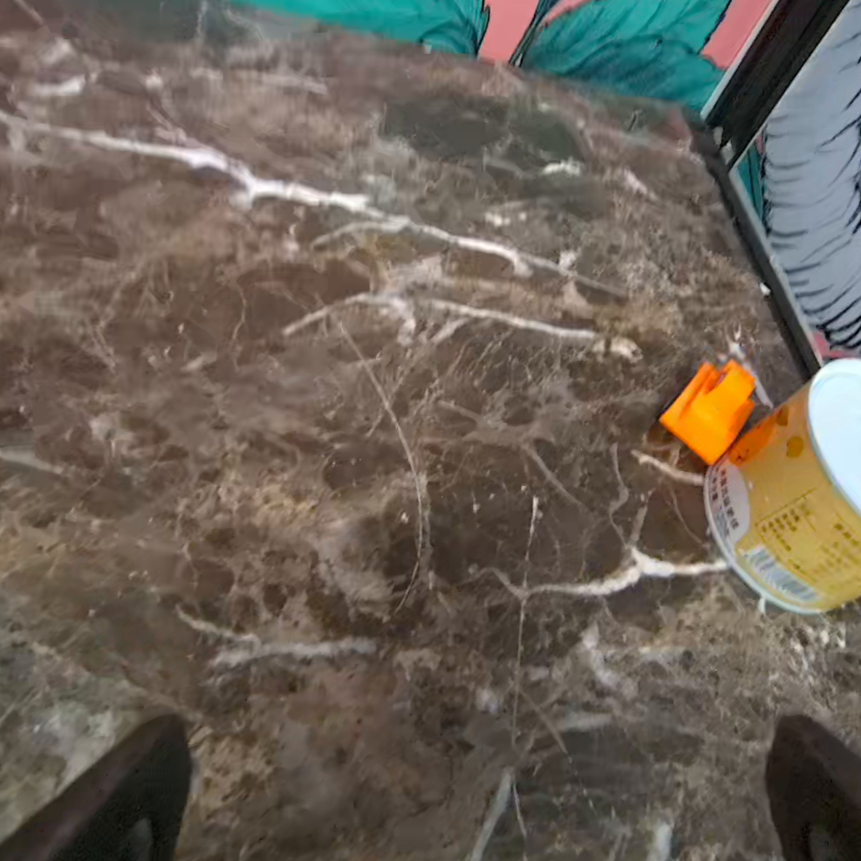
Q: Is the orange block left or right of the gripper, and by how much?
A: Right: 10.4 cm
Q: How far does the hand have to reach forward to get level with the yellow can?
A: 9.8 cm
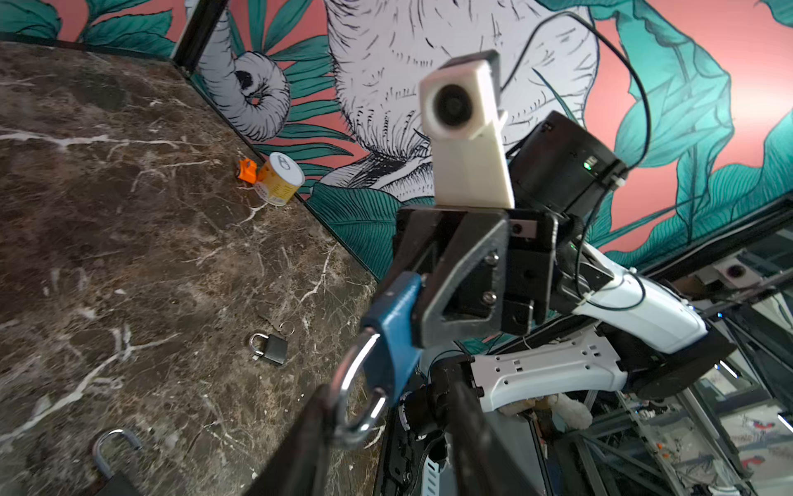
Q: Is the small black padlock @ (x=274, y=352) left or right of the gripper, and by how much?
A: Left: 14.7 cm
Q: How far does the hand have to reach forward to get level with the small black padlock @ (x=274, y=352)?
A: 20.7 cm
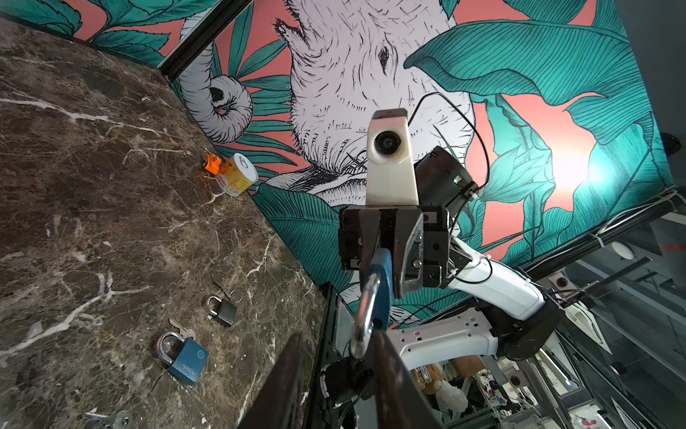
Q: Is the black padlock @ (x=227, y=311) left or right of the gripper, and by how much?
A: Left: 16.6 cm
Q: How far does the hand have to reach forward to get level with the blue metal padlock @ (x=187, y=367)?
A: 11.4 cm
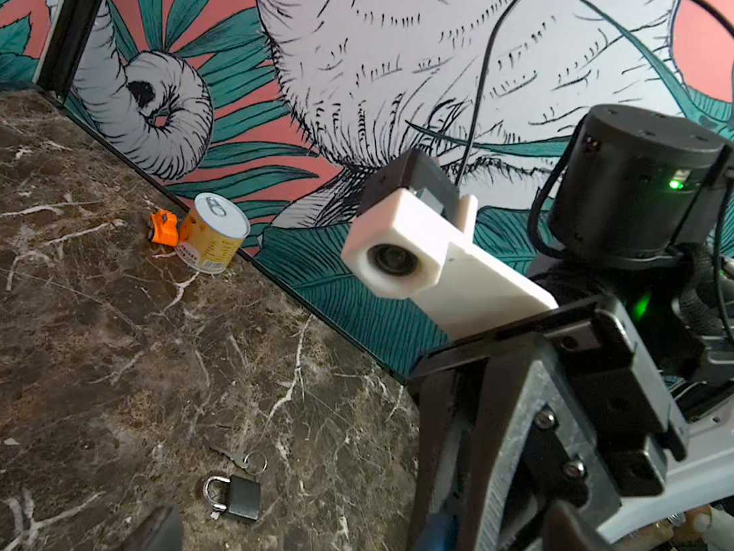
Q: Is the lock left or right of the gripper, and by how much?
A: Left: 9.7 cm
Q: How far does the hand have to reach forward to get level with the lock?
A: 19.8 cm
